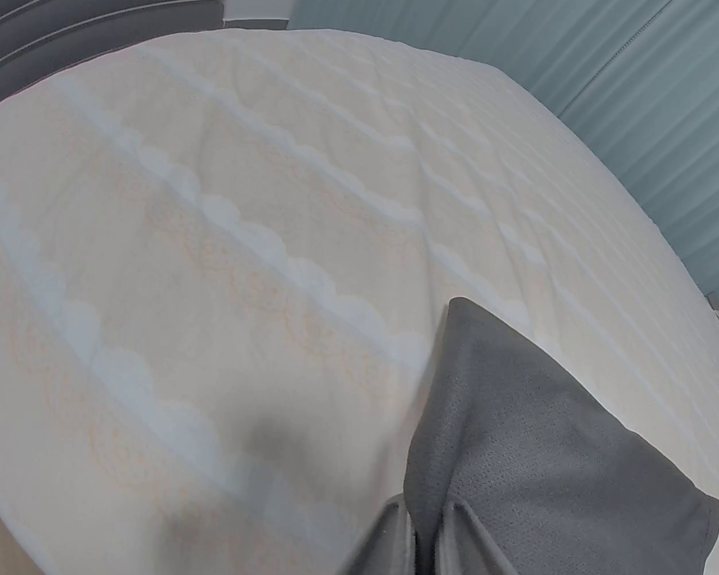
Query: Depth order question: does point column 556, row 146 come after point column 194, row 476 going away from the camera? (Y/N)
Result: Y.
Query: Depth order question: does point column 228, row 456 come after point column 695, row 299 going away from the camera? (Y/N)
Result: N.
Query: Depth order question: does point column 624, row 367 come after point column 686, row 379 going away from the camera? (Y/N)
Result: N.
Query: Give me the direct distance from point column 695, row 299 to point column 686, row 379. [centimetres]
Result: About 67.8 centimetres.
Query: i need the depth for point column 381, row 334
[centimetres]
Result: About 12.9 centimetres.
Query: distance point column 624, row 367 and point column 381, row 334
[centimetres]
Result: About 23.9 centimetres.
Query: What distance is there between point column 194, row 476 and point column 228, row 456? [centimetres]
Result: About 1.3 centimetres.
